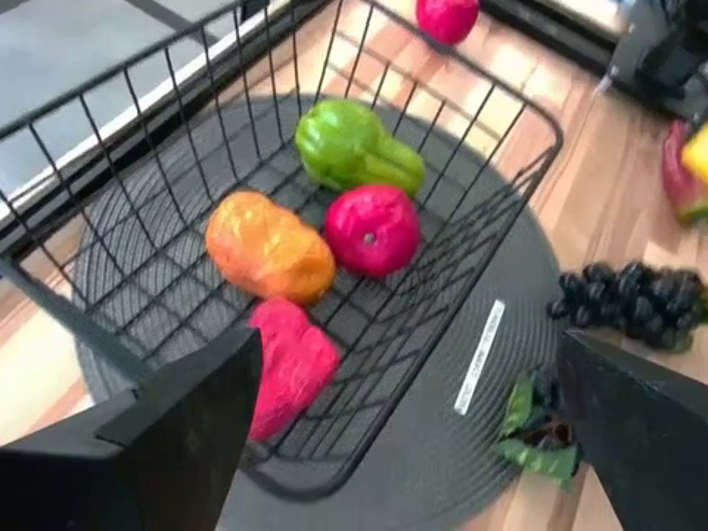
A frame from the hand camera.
- required lateral move for the green pepper: left
- remaining fingertip advance to the red apple (centimeters): 21.8
- sideways offset of the red apple from fingertips (centimeters): 1.3 left
- Wrist-cam up/down from the gripper axis toward the green pepper: up
- distance from camera to the green pepper (centimeters): 34.9
